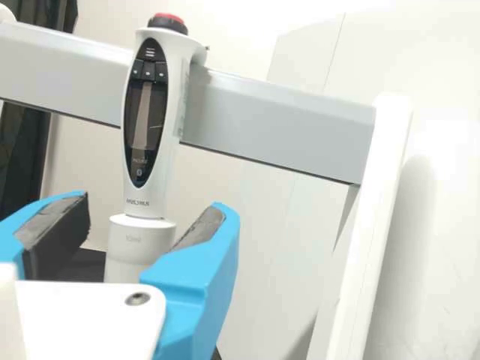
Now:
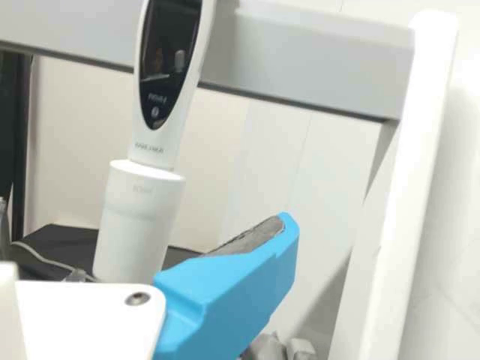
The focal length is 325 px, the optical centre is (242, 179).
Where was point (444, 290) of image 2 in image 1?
[406, 342]
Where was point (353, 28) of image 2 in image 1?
[321, 105]
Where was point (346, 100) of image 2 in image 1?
[314, 165]
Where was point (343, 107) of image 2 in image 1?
[311, 171]
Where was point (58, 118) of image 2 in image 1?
[75, 144]
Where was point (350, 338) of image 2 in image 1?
out of view
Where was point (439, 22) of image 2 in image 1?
[396, 102]
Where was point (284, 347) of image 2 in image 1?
out of view
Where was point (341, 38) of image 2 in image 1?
[310, 113]
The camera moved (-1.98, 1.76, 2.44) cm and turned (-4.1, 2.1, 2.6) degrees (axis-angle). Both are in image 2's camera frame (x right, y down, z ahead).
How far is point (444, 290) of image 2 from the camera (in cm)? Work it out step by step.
In image 1: (406, 342)
Lens distortion: small
With the camera's turn undone = (406, 342) rotated by (4.1, -2.1, -2.6) degrees = (393, 304)
Disparity in x = 393 - 444 = -51 px
Pixels from centre = 393 - 242 = 151 px
Depth = (focal length * move right - pixels from centre * move ahead) / disparity = (325 * (-1.98) - 151 * 2.44) / (-51) = (-643.5 - 368.44) / (-51) = -1011.94 / (-51) = 19.8 cm
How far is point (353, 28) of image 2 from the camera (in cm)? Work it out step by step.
In image 1: (321, 105)
Lens distortion: small
With the camera's turn undone = (321, 105) rotated by (4.1, -2.1, -2.6) degrees = (306, 77)
Disparity in y = 77 - 28 = 49 px
Pixels from centre = 77 - 179 = -102 px
Depth = (focal length * move down - pixels from centre * move ahead) / disparity = (325 * 1.76 - (-102) * 2.44) / 49 = (572 - (-248.88)) / 49 = 820.88 / 49 = 16.8 cm
